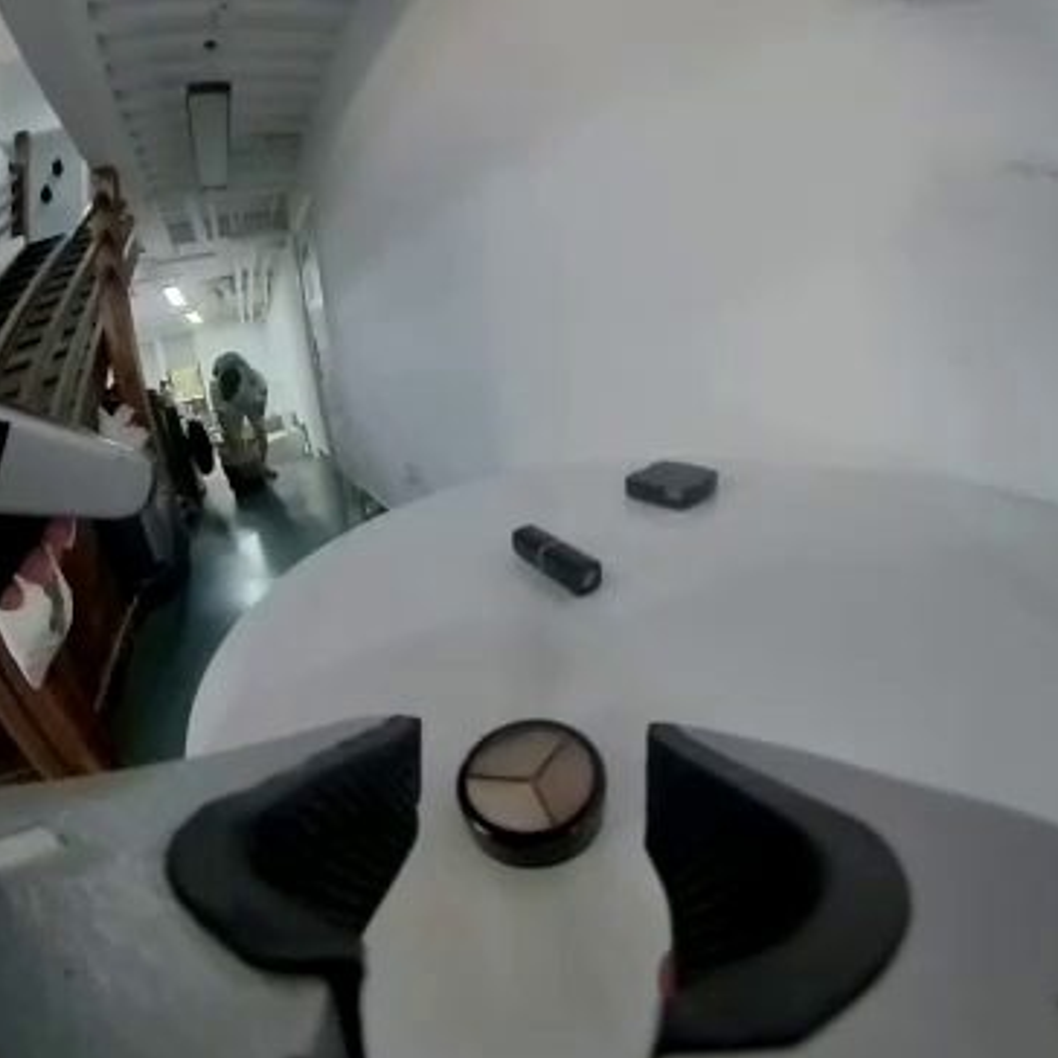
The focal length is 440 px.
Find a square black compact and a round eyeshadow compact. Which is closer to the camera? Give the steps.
Square black compact: at (675, 486), depth: about 36.4 cm
Round eyeshadow compact: at (533, 792), depth: about 12.1 cm
Compare the depths: 12.1 < 36.4
Answer: round eyeshadow compact
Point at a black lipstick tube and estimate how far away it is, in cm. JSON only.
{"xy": [556, 562], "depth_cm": 26.7}
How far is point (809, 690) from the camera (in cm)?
16.6
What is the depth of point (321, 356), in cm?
290.1
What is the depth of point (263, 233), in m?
3.094
